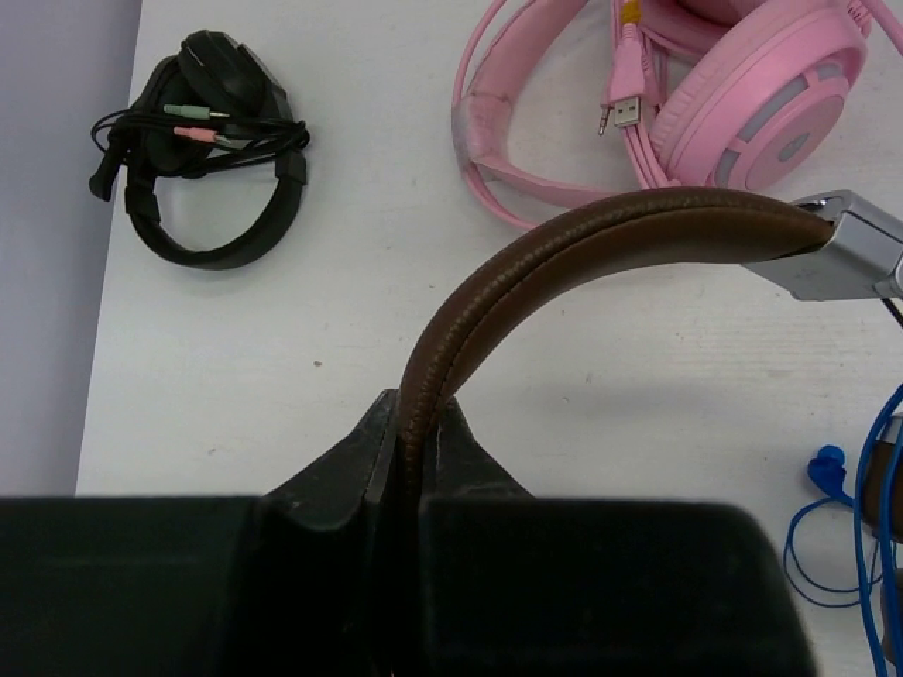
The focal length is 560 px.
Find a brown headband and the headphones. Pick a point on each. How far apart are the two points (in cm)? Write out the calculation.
Brown headband: pixel (644, 229), depth ≈ 11.3 cm
Headphones: pixel (212, 98), depth ≈ 40.8 cm
Gap in the image plane ≈ 26.5 cm
Depth gap = 40.8 - 11.3 = 29.5 cm
Distance = √(gap in the image plane² + depth gap²) = √(26.5² + 29.5²) = 39.7 cm
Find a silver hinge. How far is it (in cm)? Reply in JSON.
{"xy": [861, 264], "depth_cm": 11.7}
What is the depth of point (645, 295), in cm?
33.7
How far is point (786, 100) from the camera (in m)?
0.242
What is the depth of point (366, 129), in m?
0.430
